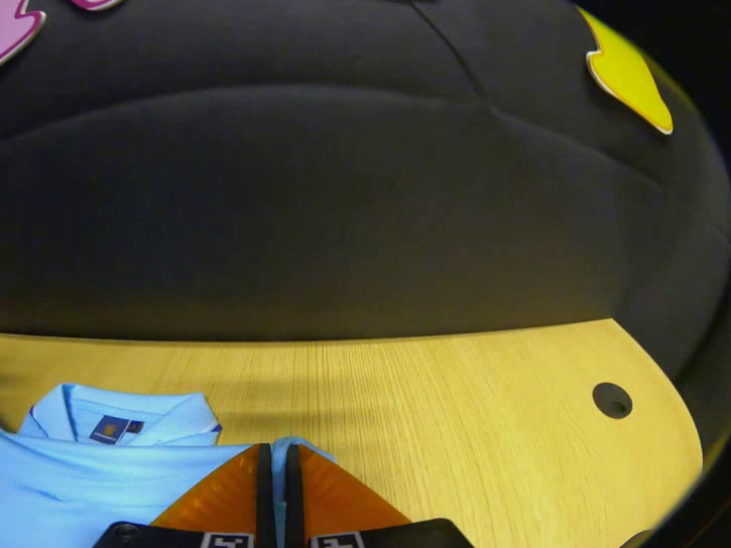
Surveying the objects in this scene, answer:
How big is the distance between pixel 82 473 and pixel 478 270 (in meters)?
0.353

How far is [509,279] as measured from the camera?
28.4cm

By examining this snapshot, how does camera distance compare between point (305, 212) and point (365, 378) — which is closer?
point (305, 212)

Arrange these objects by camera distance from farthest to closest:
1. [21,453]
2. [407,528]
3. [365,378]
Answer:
[365,378]
[21,453]
[407,528]

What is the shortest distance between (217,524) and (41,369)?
342 millimetres

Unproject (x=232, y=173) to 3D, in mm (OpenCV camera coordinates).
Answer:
(-79, -74, 183)

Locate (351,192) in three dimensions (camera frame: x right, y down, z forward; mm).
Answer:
(-7, -60, 208)

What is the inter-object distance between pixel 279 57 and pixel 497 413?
0.328 meters

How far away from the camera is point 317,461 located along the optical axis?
113mm

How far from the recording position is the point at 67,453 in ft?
0.370

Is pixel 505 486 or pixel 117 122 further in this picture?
pixel 505 486

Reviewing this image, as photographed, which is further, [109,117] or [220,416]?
[220,416]

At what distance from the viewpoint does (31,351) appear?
0.219 meters

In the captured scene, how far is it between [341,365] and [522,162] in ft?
0.811

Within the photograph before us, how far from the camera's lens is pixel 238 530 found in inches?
2.24

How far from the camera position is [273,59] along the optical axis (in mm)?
144

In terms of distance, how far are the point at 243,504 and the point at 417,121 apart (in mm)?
233

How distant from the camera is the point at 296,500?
0.266 ft

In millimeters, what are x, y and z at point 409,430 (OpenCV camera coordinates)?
(42, 133, 222)

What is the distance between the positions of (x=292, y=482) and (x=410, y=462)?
0.135 meters

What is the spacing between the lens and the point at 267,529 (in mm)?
60

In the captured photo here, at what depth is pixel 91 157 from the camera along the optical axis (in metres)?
0.145

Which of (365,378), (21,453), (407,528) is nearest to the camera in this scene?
(407,528)
